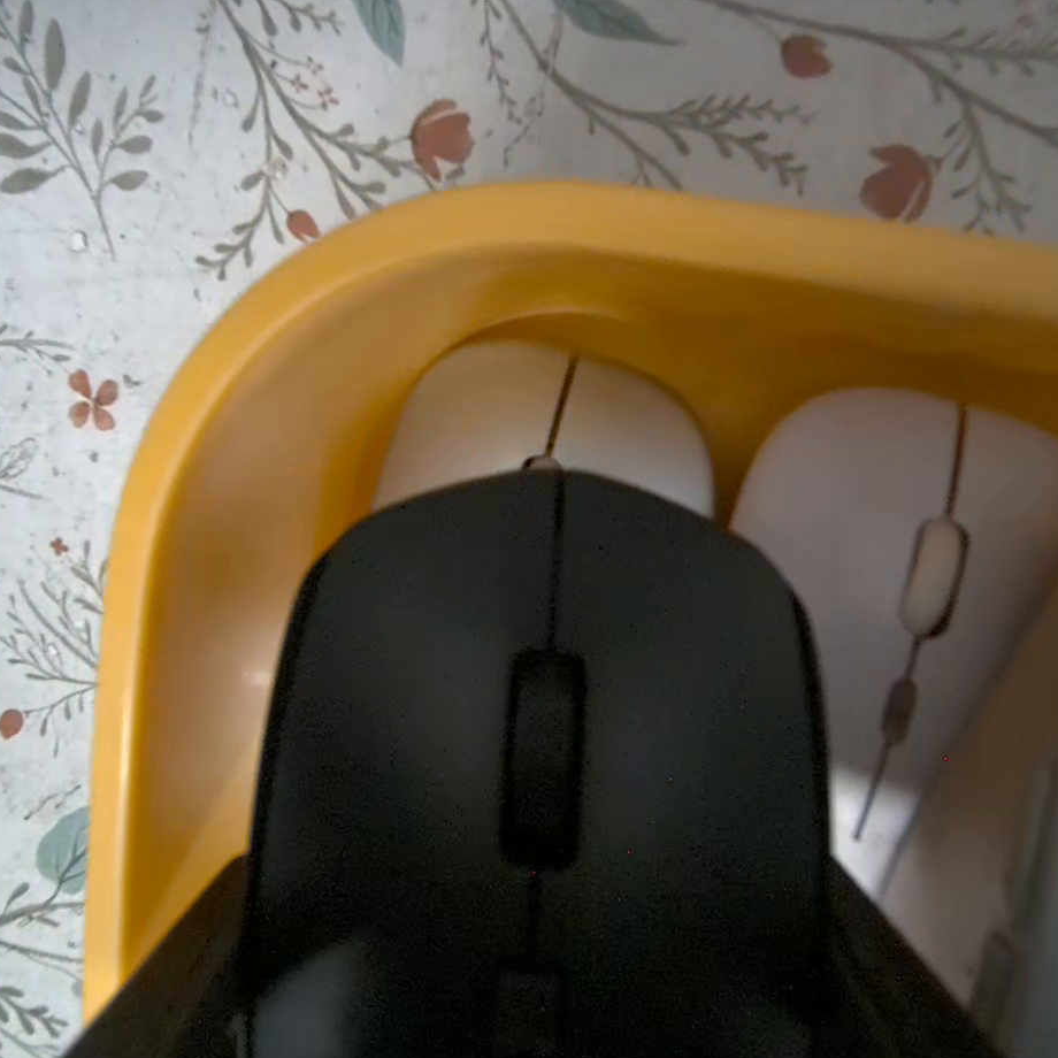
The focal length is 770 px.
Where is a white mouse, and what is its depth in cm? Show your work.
Location: (515, 401)
Endpoints: (398, 423), (699, 431)
Size in the image = √((699 − 398)² + (431 − 423)²) = 301 px
Actual size ≈ 4.9 cm
Depth = focal length × actual size / size in the image = 770 × 4.9 / 301 = 12.5 cm
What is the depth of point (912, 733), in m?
0.114
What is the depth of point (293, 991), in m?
0.070
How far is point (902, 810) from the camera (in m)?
0.116
